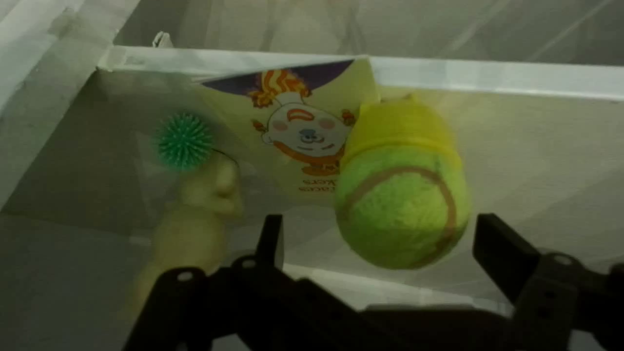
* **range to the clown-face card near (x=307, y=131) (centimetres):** 22.3
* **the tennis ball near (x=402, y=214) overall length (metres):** 0.084
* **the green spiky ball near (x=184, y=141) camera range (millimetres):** 233
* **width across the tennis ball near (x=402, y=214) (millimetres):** 58
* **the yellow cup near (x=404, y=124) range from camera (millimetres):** 166
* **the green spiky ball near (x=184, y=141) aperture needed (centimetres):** 3.7
